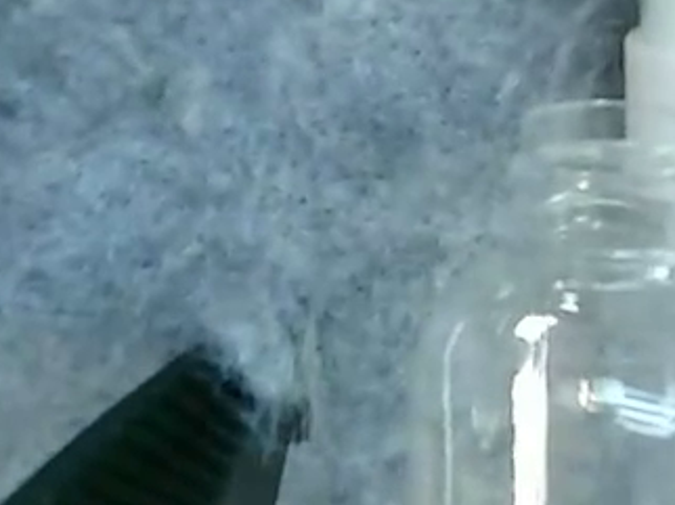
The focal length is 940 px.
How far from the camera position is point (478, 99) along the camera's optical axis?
10.5cm

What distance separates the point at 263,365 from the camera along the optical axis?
11.4 cm

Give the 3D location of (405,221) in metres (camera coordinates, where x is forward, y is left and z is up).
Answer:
(0.109, -0.008, 0.004)

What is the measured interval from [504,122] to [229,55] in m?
0.032

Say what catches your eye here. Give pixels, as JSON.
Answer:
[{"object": "uncapped bottle", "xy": [571, 392]}]

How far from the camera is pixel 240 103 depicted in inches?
3.98

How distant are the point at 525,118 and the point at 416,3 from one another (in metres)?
0.018

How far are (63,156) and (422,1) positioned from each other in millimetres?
42

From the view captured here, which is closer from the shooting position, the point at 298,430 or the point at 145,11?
the point at 145,11

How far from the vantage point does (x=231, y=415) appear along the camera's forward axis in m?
0.110

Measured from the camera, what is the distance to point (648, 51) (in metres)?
0.100

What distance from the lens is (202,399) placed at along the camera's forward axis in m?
0.109

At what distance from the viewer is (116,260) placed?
0.106 m

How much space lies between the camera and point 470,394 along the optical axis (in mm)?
116

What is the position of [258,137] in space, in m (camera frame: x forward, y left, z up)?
(0.103, 0.009, 0.013)

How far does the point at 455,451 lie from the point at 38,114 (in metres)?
0.063

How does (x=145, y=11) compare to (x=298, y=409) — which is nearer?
(x=145, y=11)
